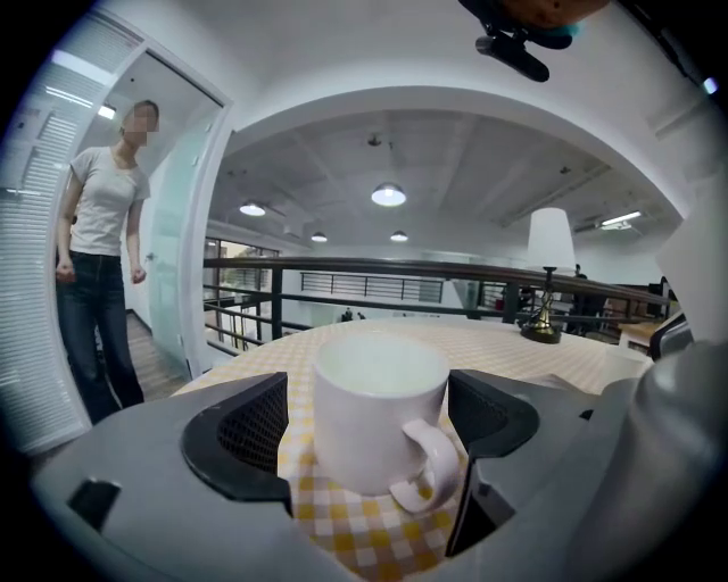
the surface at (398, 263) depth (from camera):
736 mm.
